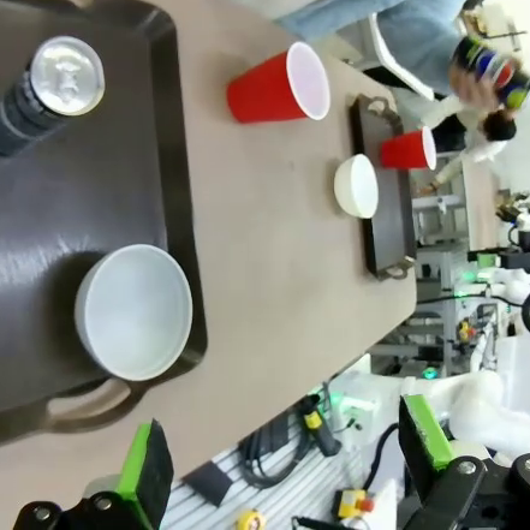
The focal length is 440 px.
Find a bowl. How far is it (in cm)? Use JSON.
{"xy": [135, 296], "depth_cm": 39.3}
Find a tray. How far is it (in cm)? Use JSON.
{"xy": [6, 232], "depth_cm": 31.3}
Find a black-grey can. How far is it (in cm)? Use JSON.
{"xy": [59, 88], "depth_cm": 24.0}
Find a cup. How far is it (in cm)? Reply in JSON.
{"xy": [286, 88], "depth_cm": 48.6}
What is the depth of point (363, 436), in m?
1.140
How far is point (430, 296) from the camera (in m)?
2.755
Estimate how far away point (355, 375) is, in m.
1.113
